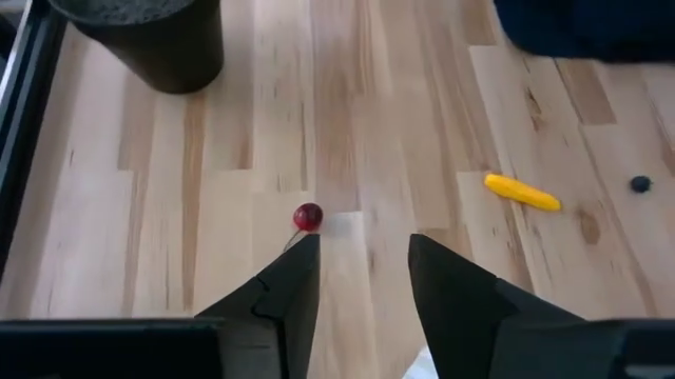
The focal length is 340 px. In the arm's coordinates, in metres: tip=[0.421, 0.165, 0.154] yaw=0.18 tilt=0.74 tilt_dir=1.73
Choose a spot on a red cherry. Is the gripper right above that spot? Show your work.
Red cherry: pixel (308, 216)
Going straight down, the gripper lands at: (348, 300)
Error right in the image ≈ -0.032 m
Error up in the image ≈ 0.061 m
Image right, in the arm's axes = (cos(yaw), sin(yaw)) = (cos(0.18), sin(0.18)) = (0.984, 0.179)
Image up, in the arm's axes = (-sin(yaw), cos(yaw)) = (-0.179, 0.984)
Move = error right × image right + error up × image up = -0.032 × (0.984, 0.179) + 0.061 × (-0.179, 0.984) = (-0.042, 0.054) m
Goal = tip + move = (0.421, 0.165) + (-0.042, 0.054) = (0.379, 0.219) m
Distance to move = √((-0.042)² + 0.054²) = 0.068 m
Lined up (within 0.02 m)? 0.068 ≥ 0.02, so no
